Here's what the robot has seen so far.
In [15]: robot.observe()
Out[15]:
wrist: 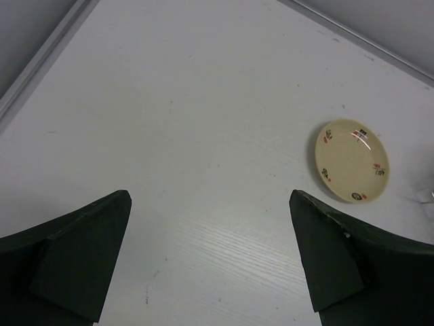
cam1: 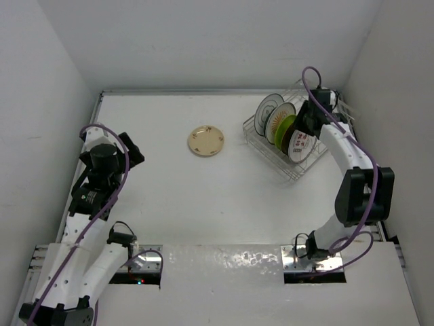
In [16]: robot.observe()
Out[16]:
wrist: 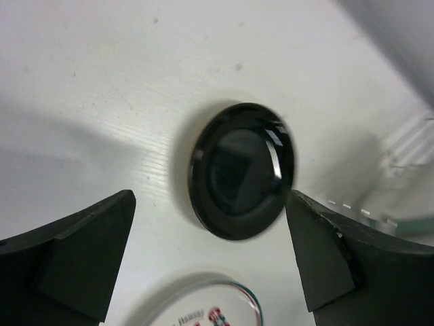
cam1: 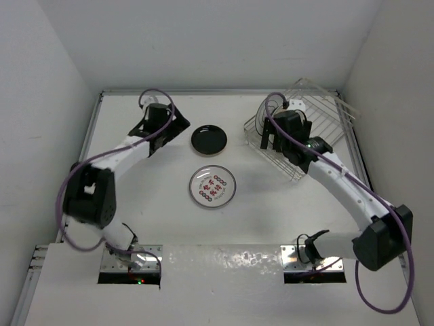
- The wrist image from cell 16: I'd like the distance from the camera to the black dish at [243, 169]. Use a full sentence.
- The distance from the camera to the black dish at [243, 169] is 29.7 cm.
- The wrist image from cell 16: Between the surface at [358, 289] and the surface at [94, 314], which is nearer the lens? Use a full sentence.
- Checking the surface at [94, 314] against the surface at [358, 289], the one with less depth is the surface at [358, 289].
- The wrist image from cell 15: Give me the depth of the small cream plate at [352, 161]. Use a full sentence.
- The small cream plate at [352, 161] lies at roughly 46.1 cm from the camera.
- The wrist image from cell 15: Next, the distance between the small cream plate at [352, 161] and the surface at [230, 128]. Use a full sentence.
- Taking depth into account, the small cream plate at [352, 161] and the surface at [230, 128] are 22.5 cm apart.
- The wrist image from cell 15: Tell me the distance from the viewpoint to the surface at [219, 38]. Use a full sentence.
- The surface at [219, 38] sits 46.1 cm from the camera.
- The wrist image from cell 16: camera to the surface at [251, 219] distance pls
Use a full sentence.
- The distance from the camera to the surface at [251, 219] is 30.3 cm.
